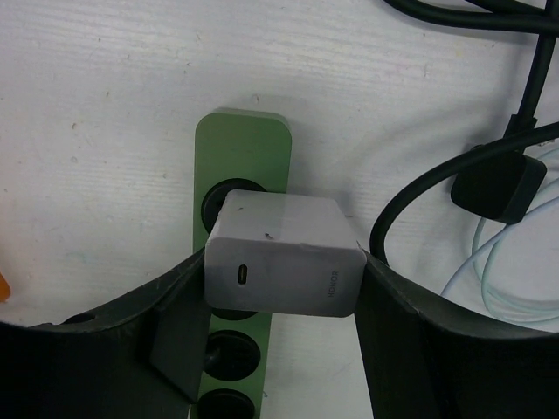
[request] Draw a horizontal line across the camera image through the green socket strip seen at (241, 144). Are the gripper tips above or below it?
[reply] Below
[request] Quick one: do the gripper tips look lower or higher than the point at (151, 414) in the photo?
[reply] Higher
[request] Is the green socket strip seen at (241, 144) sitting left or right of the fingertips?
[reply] Left
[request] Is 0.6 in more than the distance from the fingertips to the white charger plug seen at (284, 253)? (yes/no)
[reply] No
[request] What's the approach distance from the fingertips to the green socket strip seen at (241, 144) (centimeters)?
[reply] 4.6 cm
